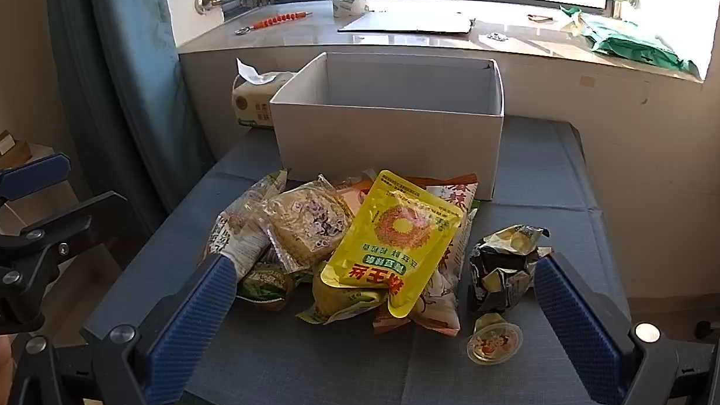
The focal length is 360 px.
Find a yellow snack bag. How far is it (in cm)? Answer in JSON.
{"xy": [393, 246], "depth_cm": 28.5}
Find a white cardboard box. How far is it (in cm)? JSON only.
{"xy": [354, 112], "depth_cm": 40.7}
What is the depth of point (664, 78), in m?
0.51
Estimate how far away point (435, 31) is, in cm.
67.7
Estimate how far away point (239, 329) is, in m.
0.30
